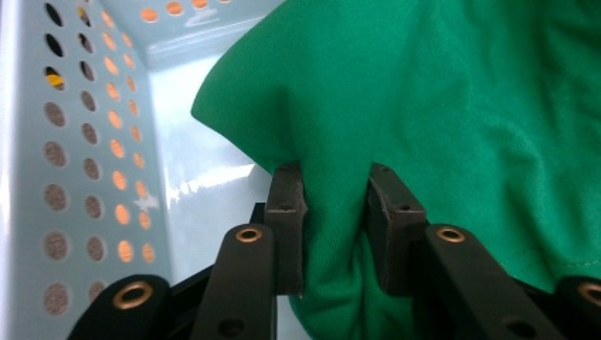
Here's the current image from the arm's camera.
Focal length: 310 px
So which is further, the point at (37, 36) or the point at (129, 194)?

The point at (129, 194)

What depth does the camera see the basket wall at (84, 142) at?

11.4 cm

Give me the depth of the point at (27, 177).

8.7 cm

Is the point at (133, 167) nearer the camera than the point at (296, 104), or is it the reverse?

The point at (296, 104)

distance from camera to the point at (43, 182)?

9.1 cm

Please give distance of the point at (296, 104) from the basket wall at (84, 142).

8.4 cm

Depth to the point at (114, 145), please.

13.2 cm

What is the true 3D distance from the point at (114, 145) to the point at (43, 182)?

4.3 cm

